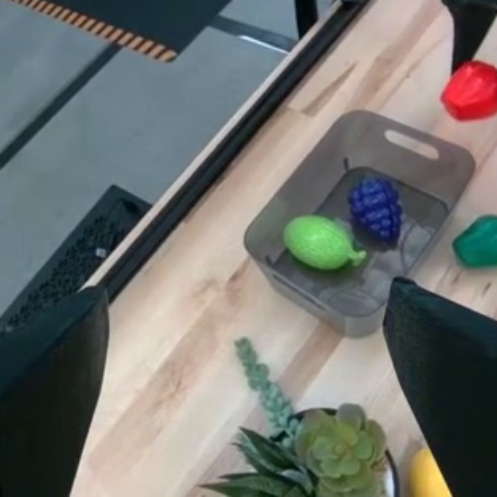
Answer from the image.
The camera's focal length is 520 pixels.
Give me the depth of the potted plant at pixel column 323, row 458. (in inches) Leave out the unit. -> 14.6
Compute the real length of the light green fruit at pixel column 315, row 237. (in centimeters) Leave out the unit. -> 8.0
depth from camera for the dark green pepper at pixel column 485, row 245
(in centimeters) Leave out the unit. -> 45.8
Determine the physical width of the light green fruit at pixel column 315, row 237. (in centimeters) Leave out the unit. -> 4.6
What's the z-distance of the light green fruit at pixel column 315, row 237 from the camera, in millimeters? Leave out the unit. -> 496
